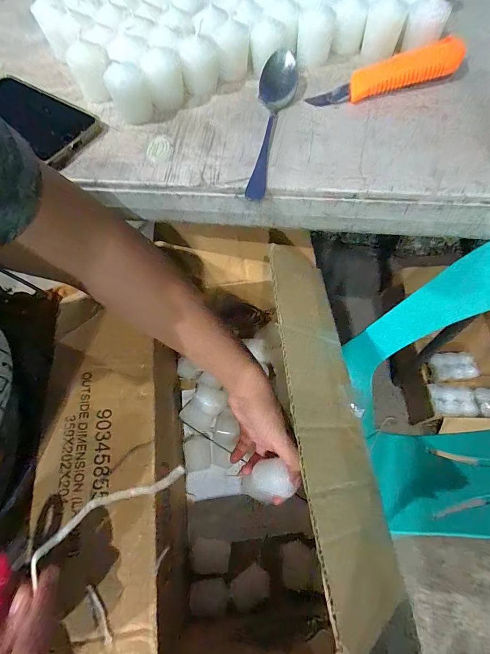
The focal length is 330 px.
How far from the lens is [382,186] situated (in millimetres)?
284

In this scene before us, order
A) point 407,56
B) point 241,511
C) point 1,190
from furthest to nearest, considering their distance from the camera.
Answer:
point 241,511 → point 407,56 → point 1,190

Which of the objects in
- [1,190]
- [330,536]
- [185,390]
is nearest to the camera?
[1,190]

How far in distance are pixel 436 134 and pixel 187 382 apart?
44.5cm

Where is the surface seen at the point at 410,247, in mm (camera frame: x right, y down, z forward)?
(564, -271, 1130)

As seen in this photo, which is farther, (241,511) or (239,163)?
(241,511)

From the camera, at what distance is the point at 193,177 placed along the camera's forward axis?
0.999ft

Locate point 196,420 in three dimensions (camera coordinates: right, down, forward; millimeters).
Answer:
(-72, 139, 490)

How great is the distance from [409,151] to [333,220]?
0.291 feet

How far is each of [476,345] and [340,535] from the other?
0.95 meters

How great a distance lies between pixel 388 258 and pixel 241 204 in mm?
1018

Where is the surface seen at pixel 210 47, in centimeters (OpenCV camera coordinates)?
(-3.5, -27.7, 32.9)

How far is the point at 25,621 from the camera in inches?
7.11

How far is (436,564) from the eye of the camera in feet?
2.48

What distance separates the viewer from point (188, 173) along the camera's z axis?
305mm

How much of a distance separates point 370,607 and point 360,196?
1.029ft

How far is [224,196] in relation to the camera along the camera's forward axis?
30.2 cm

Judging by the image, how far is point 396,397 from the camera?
34.23 inches

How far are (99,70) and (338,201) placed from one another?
0.26 m

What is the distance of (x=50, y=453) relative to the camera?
0.969 feet

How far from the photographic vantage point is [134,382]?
0.34m

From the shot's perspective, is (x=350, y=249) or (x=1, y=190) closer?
(x=1, y=190)

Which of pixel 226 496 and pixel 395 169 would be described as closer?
pixel 395 169
